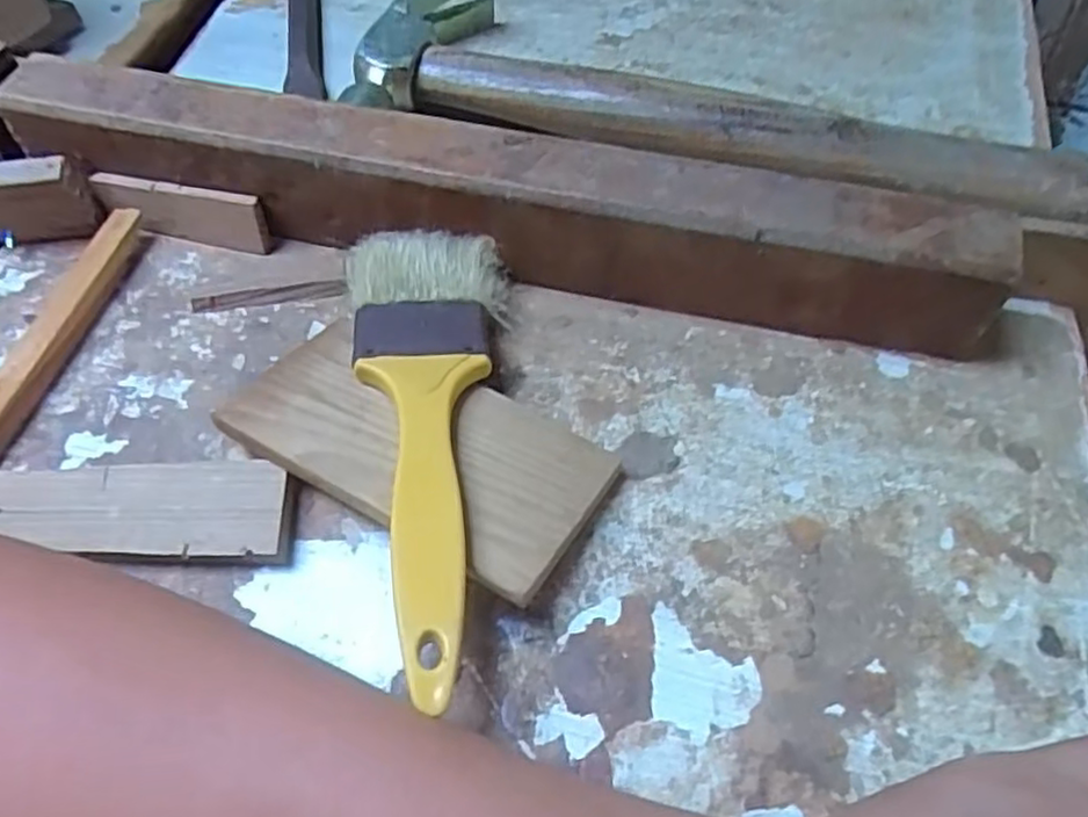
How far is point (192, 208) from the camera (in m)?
0.31
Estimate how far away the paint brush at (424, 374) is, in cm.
24.3
